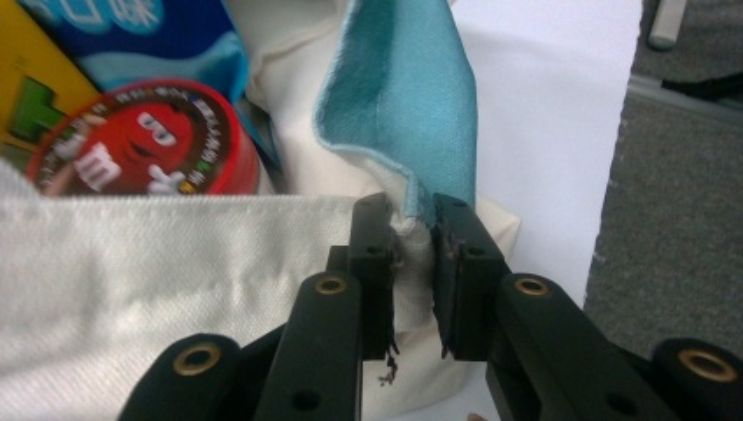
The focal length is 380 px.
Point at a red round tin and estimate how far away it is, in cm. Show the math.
Pixel: (156, 141)
Opposite edges: (46, 138), (247, 136)
Span in pixels = √((247 - 46)² + (138 - 136)²) = 201 px
Real span ≈ 6.3 cm
Depth = focal length · real span / span in pixels = 380 · 6.3 / 201 = 11.9 cm
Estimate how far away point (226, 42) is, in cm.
13.1
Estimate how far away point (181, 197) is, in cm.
10.2
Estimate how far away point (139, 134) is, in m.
0.115
